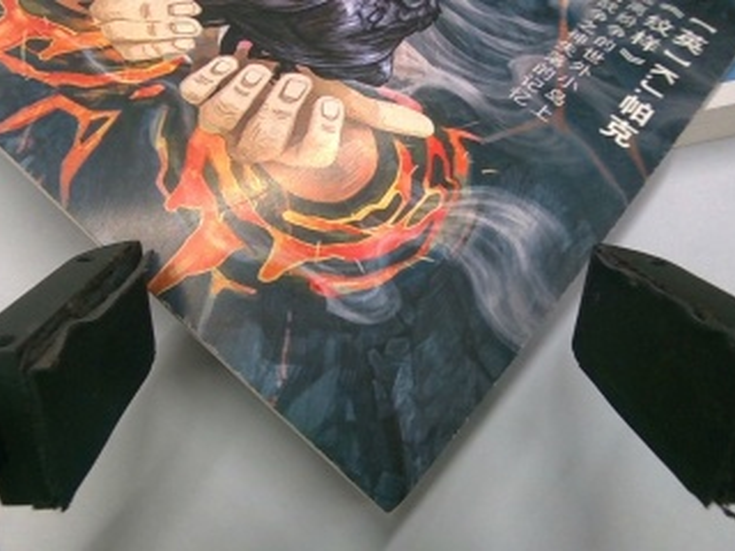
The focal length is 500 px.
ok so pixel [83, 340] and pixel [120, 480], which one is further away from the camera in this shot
pixel [120, 480]
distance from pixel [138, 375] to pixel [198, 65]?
0.067 m
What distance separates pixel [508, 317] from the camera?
0.097 m
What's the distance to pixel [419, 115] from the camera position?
0.109 m
